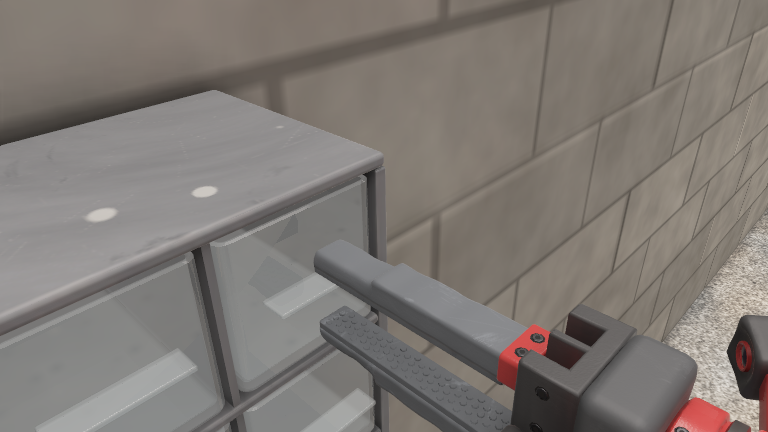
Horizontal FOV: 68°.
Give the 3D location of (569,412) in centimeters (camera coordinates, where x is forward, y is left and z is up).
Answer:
(16.2, -5.3, -5.6)

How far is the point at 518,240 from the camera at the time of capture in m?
0.823

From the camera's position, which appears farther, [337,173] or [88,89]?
[88,89]

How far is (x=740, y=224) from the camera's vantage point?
2.236 metres

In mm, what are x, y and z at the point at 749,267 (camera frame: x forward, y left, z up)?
(2248, -1436, -202)

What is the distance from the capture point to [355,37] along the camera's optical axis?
0.467m

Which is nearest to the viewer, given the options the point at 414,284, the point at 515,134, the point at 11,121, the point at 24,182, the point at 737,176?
the point at 414,284

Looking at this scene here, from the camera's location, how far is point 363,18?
18.37 inches

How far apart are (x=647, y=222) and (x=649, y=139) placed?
257 mm

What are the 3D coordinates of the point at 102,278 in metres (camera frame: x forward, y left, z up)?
(0.201, 0.099, -0.022)

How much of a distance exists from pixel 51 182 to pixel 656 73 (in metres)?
0.995

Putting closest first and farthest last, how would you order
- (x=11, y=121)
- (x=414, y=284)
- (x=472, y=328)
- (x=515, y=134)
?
1. (x=472, y=328)
2. (x=414, y=284)
3. (x=11, y=121)
4. (x=515, y=134)

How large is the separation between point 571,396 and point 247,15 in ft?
1.085

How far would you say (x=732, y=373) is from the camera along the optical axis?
176.5 centimetres

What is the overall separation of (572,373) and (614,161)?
912mm

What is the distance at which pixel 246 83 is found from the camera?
1.337 feet

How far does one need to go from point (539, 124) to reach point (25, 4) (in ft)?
1.960

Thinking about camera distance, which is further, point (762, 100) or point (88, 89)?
point (762, 100)

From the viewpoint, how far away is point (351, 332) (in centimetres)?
26.2

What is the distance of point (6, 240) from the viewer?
0.219 meters

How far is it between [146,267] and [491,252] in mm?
610

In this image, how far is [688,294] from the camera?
1.938 m

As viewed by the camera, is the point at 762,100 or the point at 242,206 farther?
the point at 762,100
